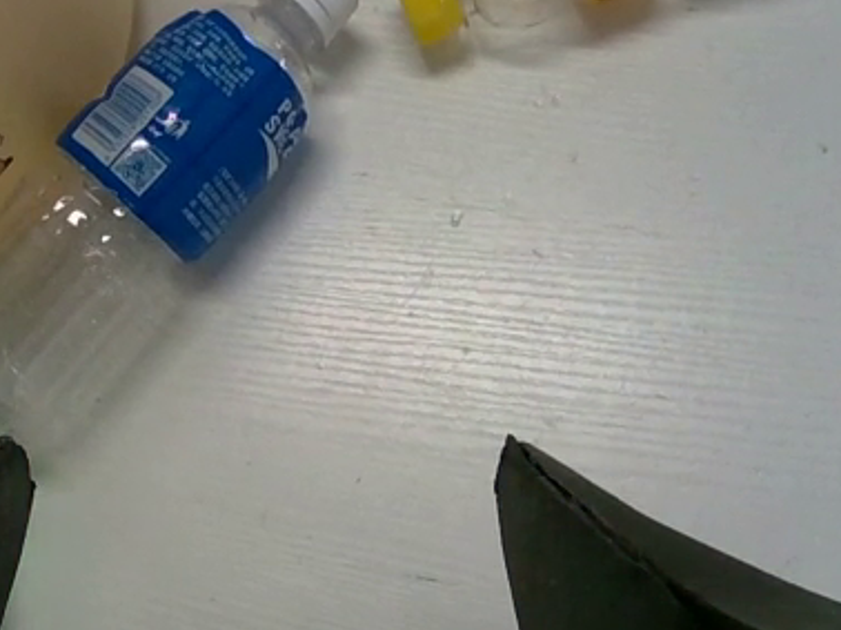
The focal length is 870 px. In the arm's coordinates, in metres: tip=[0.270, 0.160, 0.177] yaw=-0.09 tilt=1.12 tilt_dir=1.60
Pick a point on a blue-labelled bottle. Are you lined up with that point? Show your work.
Blue-labelled bottle: at (190, 130)
Where the gripper would land if it went straight down: (389, 512)
Offset right in the picture ≈ -0.054 m
Offset up in the picture ≈ 0.117 m
Picture right, in the arm's axes = (cos(yaw), sin(yaw)) = (cos(-0.09), sin(-0.09)) = (0.996, -0.090)
Picture up, in the arm's axes = (-sin(yaw), cos(yaw)) = (0.090, 0.996)
Move = offset right · picture right + offset up · picture up = -0.054 · (0.996, -0.090) + 0.117 · (0.090, 0.996) = (-0.043, 0.121) m
New position = tip + move = (0.270, 0.160) + (-0.043, 0.121) = (0.227, 0.281) m
Length of the move = √((-0.043)² + 0.121²) = 0.128 m
Lined up (within 0.02 m)? 0.128 ≥ 0.02, so no
